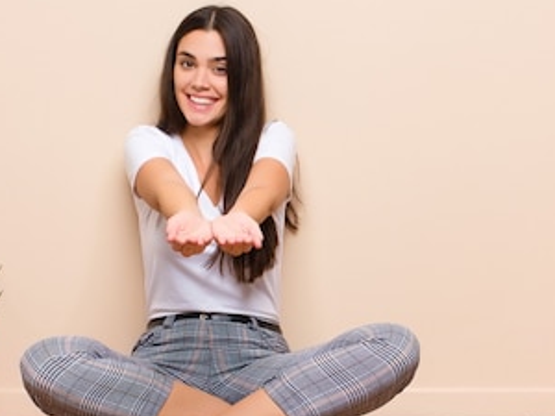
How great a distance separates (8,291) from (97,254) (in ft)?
0.72

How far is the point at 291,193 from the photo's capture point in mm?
3050

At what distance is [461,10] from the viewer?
304cm

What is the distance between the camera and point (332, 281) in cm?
309

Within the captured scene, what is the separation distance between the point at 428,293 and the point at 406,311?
68 millimetres

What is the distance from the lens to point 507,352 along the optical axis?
3.09 m

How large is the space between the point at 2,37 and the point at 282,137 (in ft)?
2.24

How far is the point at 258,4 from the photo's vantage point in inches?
119

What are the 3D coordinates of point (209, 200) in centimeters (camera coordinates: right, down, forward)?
(-15, -2, 295)

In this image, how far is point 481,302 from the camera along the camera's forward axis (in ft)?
10.1

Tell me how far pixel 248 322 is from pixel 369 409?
0.37 m

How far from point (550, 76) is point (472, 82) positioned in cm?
18

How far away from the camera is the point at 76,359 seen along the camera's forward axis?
2.66 m

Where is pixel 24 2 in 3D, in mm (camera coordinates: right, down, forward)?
(-569, -464, 3052)

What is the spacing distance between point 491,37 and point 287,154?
1.84 ft

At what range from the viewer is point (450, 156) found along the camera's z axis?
3064 mm

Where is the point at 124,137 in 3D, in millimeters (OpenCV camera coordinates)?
(-348, -161, 3068)

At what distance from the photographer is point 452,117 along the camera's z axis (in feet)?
10.0
